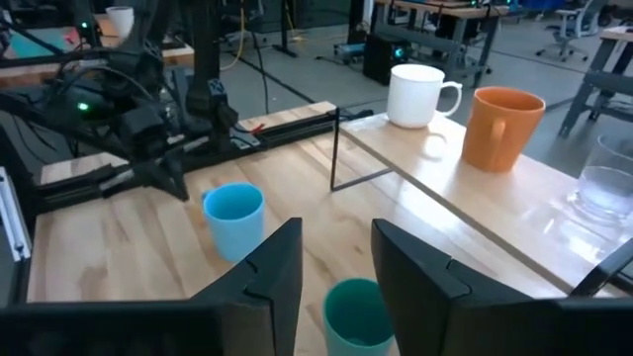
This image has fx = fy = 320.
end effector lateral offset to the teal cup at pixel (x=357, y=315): 0.038 m right
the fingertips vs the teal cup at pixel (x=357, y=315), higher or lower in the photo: higher
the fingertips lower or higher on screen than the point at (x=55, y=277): higher
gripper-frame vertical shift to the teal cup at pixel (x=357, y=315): 0.220 m down
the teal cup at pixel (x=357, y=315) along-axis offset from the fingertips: 0.191 m
